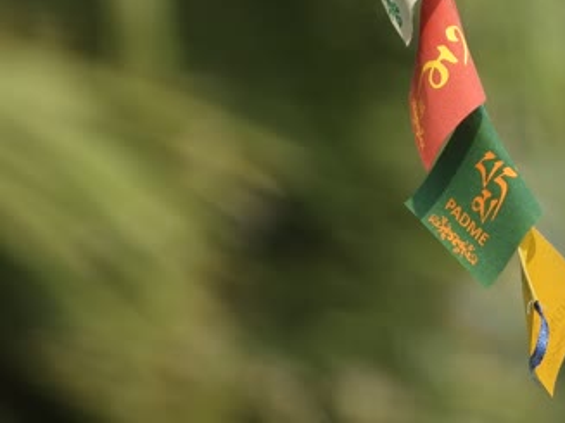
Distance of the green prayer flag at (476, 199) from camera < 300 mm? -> no
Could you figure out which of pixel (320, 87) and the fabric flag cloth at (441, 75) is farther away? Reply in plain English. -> The more distant is pixel (320, 87).
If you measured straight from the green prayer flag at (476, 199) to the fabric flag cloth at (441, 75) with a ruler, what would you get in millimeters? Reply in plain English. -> It's about 56 mm.
